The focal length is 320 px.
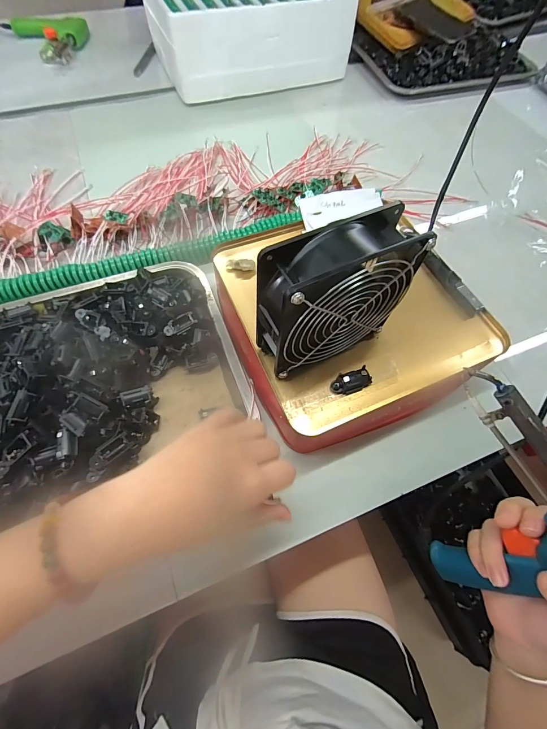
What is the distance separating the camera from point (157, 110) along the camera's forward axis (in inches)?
23.46

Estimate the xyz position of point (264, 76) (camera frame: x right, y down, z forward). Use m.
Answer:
(-0.018, -0.543, 0.612)

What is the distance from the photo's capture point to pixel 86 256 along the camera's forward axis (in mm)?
407

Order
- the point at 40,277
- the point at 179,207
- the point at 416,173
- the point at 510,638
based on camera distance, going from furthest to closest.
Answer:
the point at 416,173 > the point at 179,207 > the point at 40,277 > the point at 510,638

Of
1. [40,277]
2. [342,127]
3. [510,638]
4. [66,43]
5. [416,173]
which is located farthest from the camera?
[66,43]

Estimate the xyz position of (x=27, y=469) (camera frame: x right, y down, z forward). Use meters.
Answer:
(-0.212, 0.091, 0.280)

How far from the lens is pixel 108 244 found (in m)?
0.42

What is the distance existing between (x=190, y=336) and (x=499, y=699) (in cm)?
42.9

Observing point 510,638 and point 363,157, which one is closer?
point 510,638

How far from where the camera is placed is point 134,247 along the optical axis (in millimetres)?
435

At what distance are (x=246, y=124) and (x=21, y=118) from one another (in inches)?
15.58

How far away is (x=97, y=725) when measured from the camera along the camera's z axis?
581mm

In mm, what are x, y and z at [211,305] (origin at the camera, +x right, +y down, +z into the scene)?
(-73, -69, 380)

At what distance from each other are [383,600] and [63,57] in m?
1.12

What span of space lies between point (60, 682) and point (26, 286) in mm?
687

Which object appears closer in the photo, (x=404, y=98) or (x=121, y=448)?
(x=121, y=448)

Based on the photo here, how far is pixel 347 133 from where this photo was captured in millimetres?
581

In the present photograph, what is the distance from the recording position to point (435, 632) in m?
0.88

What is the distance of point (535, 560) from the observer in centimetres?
23.4

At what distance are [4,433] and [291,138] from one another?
0.60 m

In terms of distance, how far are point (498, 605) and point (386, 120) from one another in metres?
0.73

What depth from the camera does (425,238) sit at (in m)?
0.22

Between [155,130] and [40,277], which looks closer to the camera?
[40,277]
